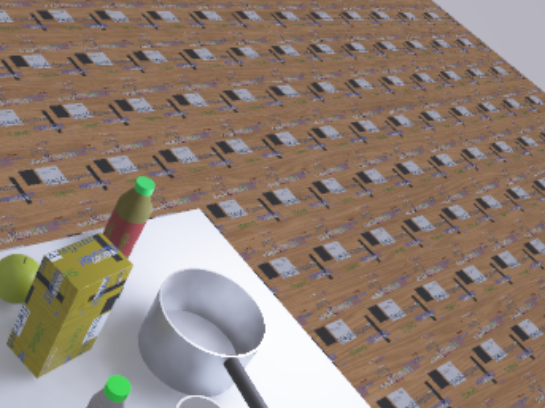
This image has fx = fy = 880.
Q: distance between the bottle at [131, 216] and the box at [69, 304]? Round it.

about 0.3 m

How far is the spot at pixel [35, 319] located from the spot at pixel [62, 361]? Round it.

about 0.1 m

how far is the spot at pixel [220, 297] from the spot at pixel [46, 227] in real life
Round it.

about 1.2 m

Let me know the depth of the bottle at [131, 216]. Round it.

about 1.3 m

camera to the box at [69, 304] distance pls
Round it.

about 1.1 m

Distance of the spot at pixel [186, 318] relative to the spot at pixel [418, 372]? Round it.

about 1.5 m

